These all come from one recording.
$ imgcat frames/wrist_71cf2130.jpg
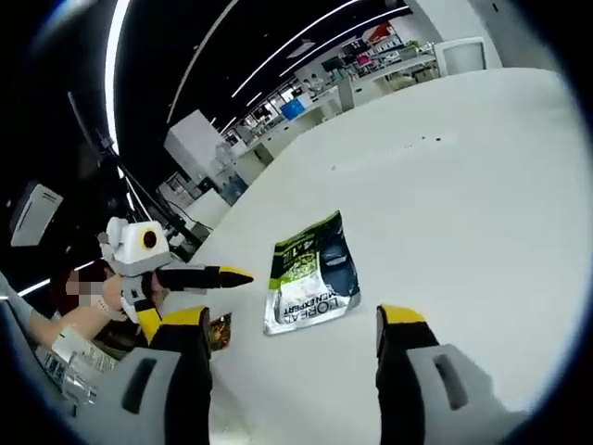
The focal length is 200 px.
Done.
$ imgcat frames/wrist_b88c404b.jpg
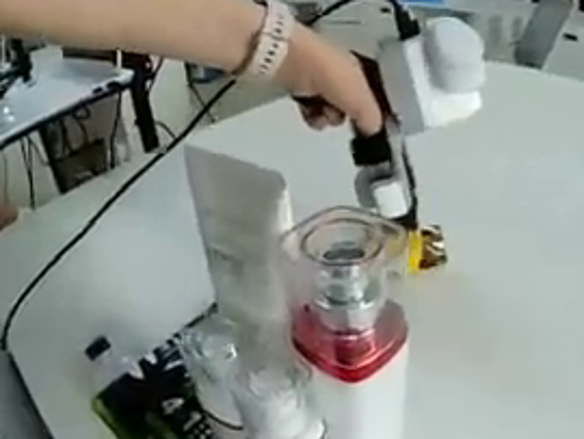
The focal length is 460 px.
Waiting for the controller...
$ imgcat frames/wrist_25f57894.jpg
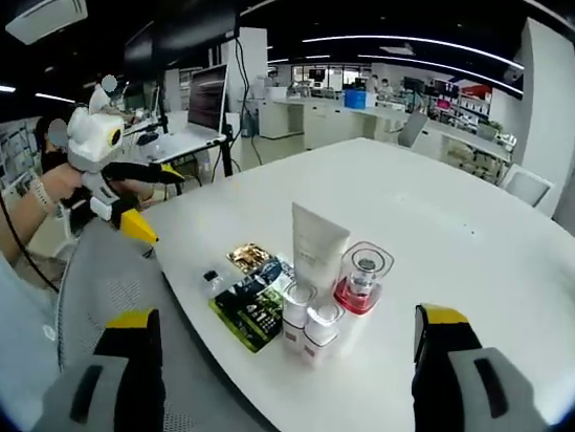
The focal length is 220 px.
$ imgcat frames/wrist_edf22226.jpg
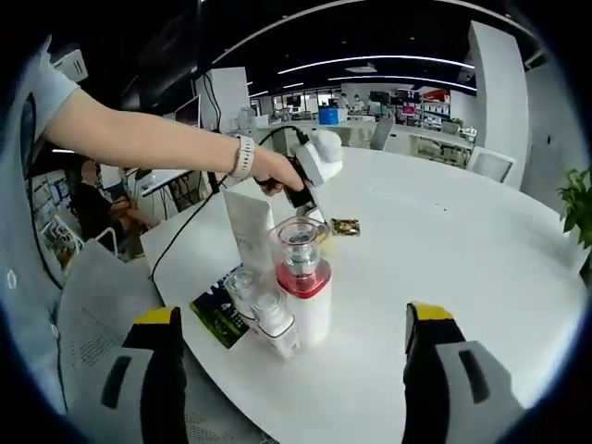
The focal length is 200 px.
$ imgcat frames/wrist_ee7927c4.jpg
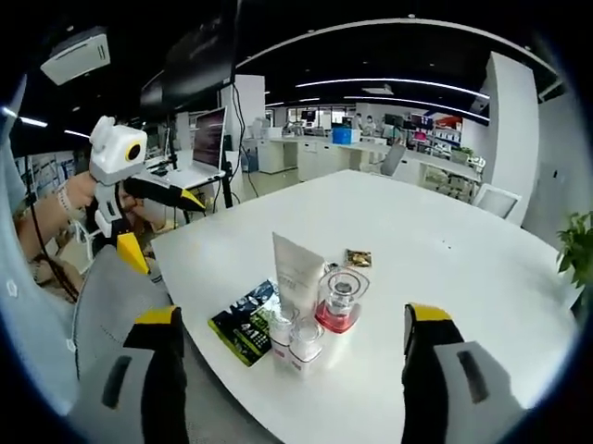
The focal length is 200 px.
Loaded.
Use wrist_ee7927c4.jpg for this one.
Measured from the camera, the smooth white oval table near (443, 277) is 13.2 inches away.
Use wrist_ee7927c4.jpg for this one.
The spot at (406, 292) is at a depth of 12.6 inches.
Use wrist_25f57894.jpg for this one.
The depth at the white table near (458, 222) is 18.3 inches.
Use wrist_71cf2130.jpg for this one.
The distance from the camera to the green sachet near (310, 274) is 8.6 inches.
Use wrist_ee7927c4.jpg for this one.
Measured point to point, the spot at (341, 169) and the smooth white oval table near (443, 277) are 101.2 inches apart.
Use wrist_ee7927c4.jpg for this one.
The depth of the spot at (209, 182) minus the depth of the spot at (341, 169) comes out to -82.5 inches.
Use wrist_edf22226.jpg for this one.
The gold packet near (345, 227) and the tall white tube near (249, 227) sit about 11.7 inches from each other.
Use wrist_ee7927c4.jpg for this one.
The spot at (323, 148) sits 106.6 inches from the camera.
